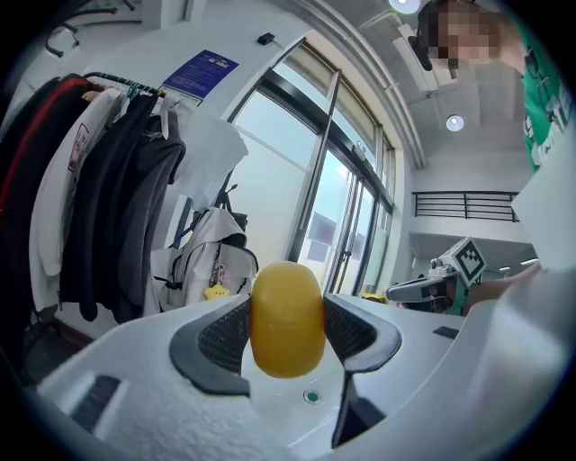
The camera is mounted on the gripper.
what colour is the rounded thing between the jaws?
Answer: yellow-orange
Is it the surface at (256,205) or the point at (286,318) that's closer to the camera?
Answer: The point at (286,318).
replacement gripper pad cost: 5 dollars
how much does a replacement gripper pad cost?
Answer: a replacement gripper pad costs 5 dollars.
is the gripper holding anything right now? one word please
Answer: yes
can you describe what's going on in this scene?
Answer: it's a wide fisheye view of a bright room with tall windows, seen over a white surface with a small rounded object between the gripper's jaws. clothes hang on a rack to the left with a bag beside them. on the right there's a person with a blurred face, near another device with a black and white marker on it.
